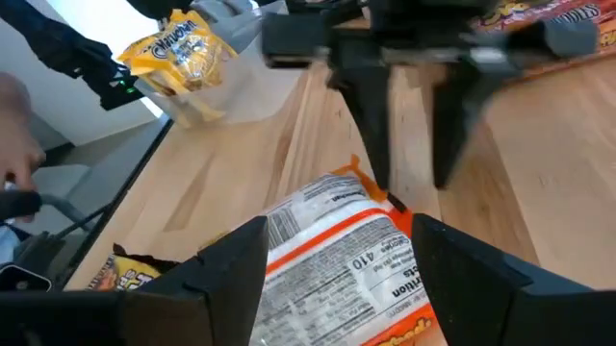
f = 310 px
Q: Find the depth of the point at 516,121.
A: The depth is 0.225 m.
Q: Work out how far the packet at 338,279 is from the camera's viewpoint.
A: It's roughly 0.163 m from the lens.
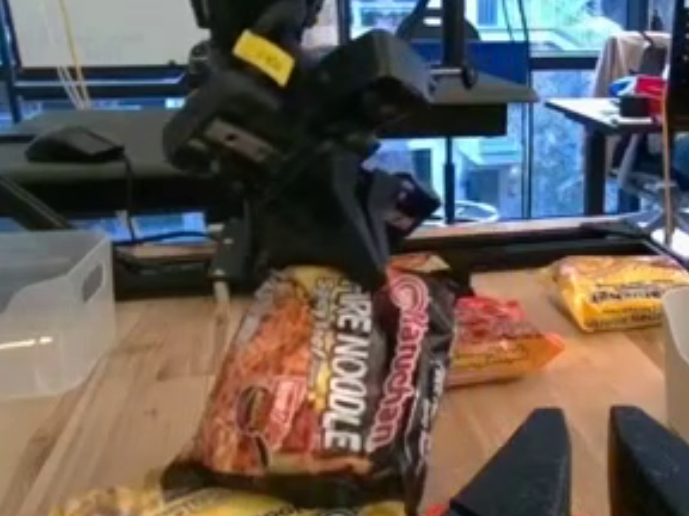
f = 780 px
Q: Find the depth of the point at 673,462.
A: The depth is 0.078 m.
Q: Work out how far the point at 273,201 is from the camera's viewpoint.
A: It's roughly 0.431 m from the lens.
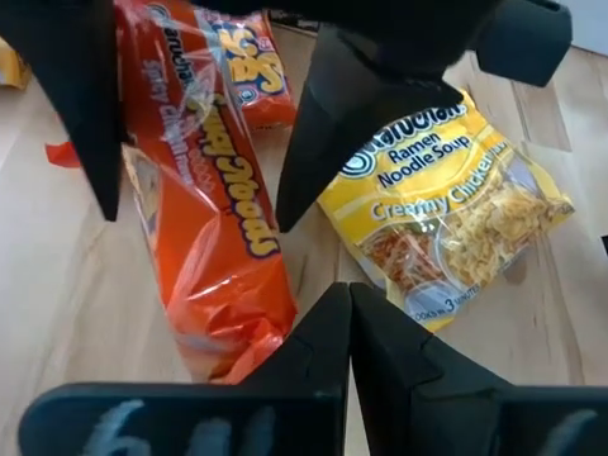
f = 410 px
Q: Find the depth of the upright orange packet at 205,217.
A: The depth is 0.104 m.
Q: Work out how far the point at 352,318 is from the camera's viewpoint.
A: It's roughly 0.086 m from the lens.
